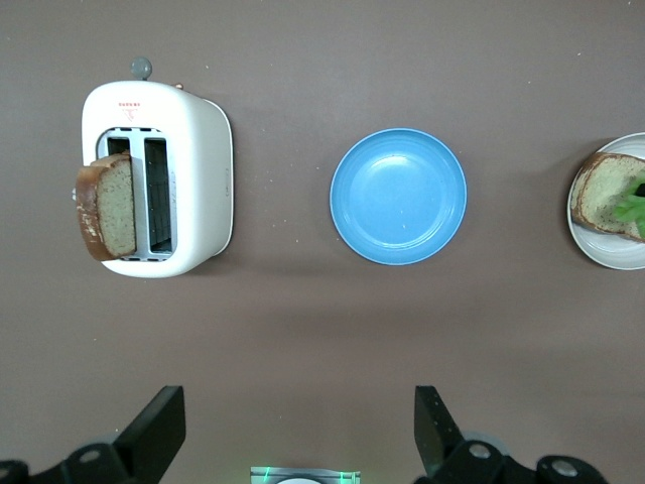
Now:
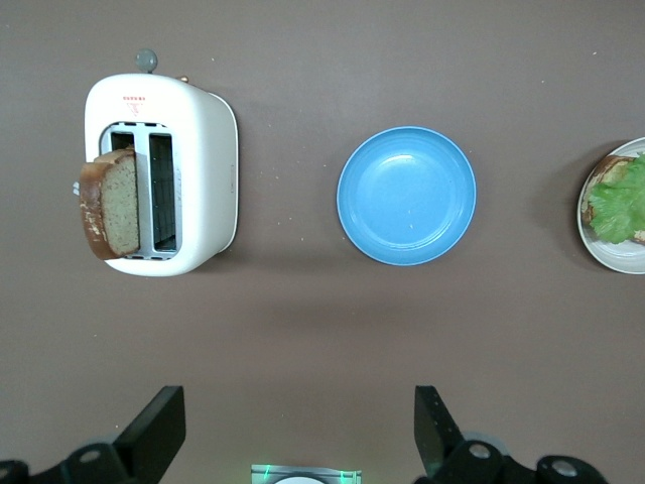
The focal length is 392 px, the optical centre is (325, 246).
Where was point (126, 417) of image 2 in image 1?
[126, 421]
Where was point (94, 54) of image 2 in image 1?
[92, 64]
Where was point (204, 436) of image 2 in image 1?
[203, 438]
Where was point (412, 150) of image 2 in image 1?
[403, 152]
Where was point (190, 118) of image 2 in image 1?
[184, 123]
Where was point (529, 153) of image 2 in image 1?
[518, 153]
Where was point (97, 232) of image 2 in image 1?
[93, 233]
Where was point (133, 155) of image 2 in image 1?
[129, 160]
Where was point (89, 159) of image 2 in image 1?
[86, 163]
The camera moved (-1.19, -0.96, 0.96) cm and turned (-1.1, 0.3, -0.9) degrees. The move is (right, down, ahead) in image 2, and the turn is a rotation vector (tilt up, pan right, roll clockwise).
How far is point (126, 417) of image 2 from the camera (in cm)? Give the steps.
Same point in image 1: (126, 421)
Lens distortion: small
With the camera's turn undone = (126, 421) rotated by (1.1, -0.3, 0.9) degrees = (122, 409)
Shift in y = 409 - 417 = -8 px, too small to triangulate
Depth ≈ 67.5 cm
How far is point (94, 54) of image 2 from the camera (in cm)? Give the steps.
Same point in image 1: (92, 64)
Lens distortion: small
With the camera's turn undone = (92, 64) rotated by (1.1, -0.3, 0.9) degrees = (90, 50)
Shift in x = 90 - 94 = -4 px, too small to triangulate
Depth ≈ 55.1 cm
